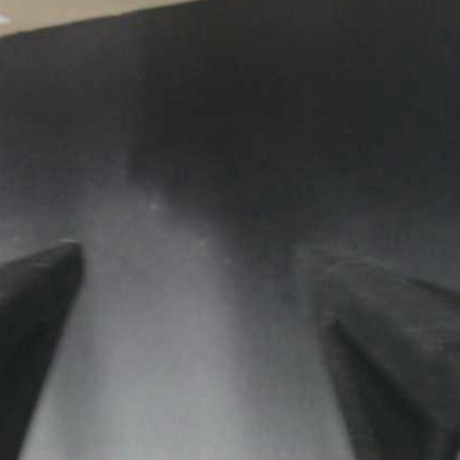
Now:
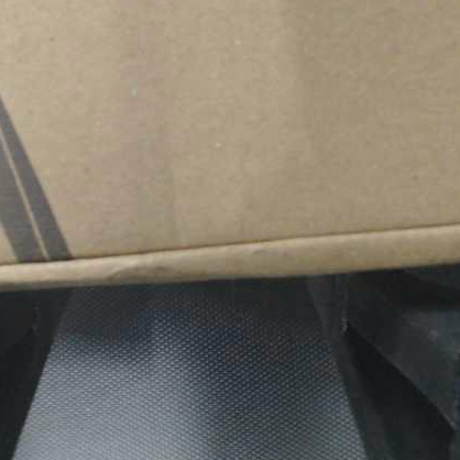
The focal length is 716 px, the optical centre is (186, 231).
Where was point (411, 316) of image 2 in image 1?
on the gripper
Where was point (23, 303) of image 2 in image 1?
on the gripper
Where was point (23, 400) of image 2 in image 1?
on the gripper
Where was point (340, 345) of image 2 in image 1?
on the gripper
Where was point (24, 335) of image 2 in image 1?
on the gripper
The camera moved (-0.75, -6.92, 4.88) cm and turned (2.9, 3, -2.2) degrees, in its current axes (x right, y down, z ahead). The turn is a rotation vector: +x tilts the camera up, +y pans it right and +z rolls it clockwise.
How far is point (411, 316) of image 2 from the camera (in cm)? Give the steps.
Match in image 1: it moves with the camera, so can't triangulate
Depth by eye ≈ 10.0 cm
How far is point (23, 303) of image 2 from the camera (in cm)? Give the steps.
Match in image 1: it moves with the camera, so can't triangulate
Depth by eye ≈ 12.6 cm
